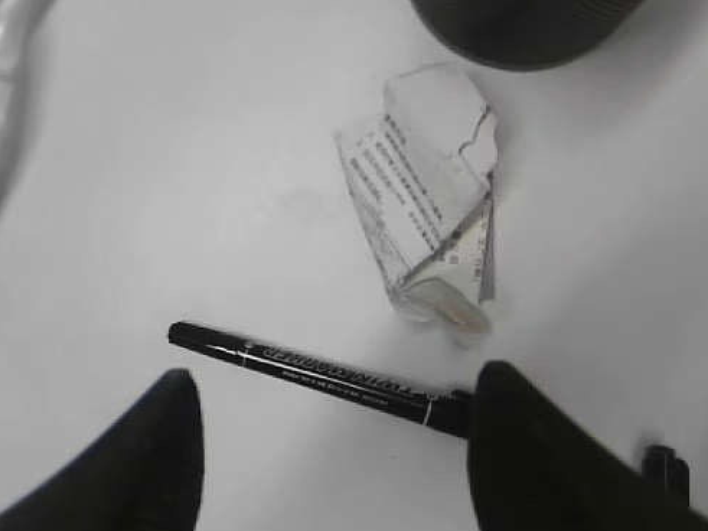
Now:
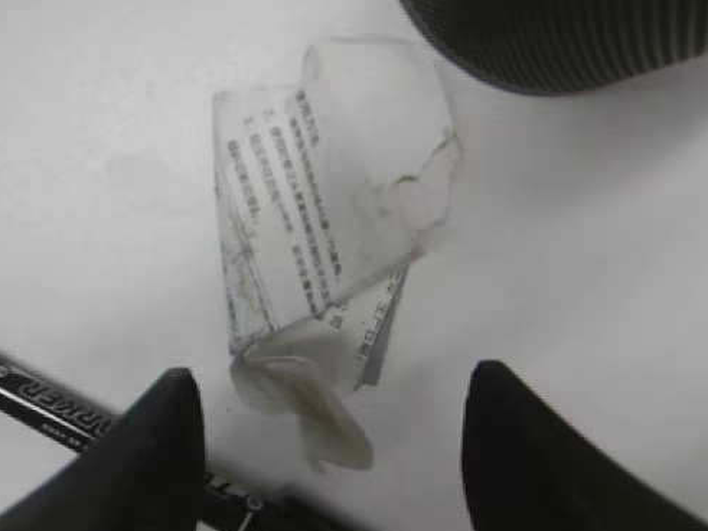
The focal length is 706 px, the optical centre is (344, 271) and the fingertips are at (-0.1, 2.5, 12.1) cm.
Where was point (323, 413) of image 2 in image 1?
[460, 321]
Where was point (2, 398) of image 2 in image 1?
[254, 362]
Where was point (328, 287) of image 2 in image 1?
[437, 231]
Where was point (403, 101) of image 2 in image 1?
[451, 99]
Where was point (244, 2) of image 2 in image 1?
[337, 71]
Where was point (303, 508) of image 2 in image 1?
[466, 396]
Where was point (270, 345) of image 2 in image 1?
[412, 281]
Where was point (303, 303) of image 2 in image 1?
[425, 246]
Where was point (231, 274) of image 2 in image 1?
[374, 242]
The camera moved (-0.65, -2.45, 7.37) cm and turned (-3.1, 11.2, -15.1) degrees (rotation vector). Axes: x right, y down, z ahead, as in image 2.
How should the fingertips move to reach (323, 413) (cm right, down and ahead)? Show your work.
Same point in image 1: (460, 321)
Lens distortion: small
Corrected for the turn = (460, 321) rotated by (3.1, -11.2, 15.1) degrees = (311, 293)
Disparity in y = 293 - 413 = -120 px
Pixels from centre = 293 - 271 = 22 px
Depth = (focal length * move down - pixels from centre * move ahead) / disparity = (706 * (-2.45) - 22 * 7.37) / (-120) = (-1729.7 - 162.14) / (-120) = -1891.84 / (-120) = 15.8 cm
Right of the camera = (x - centre x) * depth / focal length = (323 - 344) * 15.8 / 706 = -0.5 cm
Down from the camera = (y - centre y) * depth / focal length = (413 - 271) * 15.8 / 706 = 3.2 cm
From the fingertips = (right, down, depth) - fingertips = (-0.5, 3.2, 15.8) - (-0.1, 2.5, 12.1) = (-0.4, 0.7, 3.7) cm
Between the fingers? no
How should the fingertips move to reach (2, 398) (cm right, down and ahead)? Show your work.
Same point in image 1: (254, 362)
Lens distortion: small
Corrected for the turn = (254, 362) rotated by (3.1, -11.2, 15.1) degrees = (94, 281)
Disparity in y = 281 - 398 = -117 px
Pixels from centre = 281 - 271 = 10 px
Depth = (focal length * move down - pixels from centre * move ahead) / disparity = (706 * (-2.45) - 10 * 7.37) / (-117) = (-1729.7 - 73.7) / (-117) = -1803.4 / (-117) = 15.4 cm
Right of the camera = (x - centre x) * depth / focal length = (2 - 344) * 15.4 / 706 = -7.5 cm
Down from the camera = (y - centre y) * depth / focal length = (398 - 271) * 15.4 / 706 = 2.8 cm
From the fingertips = (right, down, depth) - fingertips = (-7.5, 2.8, 15.4) - (-0.1, 2.5, 12.1) = (-7.4, 0.3, 3.3) cm
Between the fingers? no
